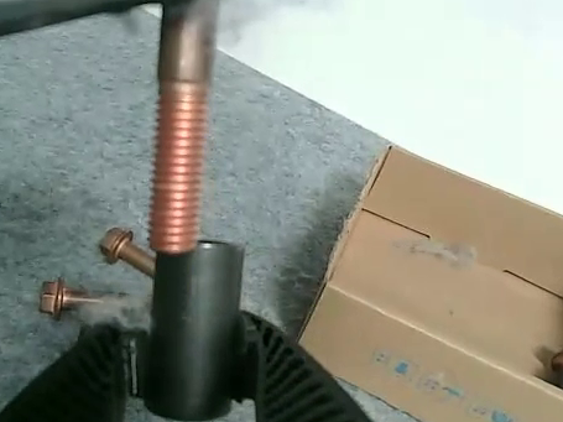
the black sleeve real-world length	0.03 m.
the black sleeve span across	0.02 m.
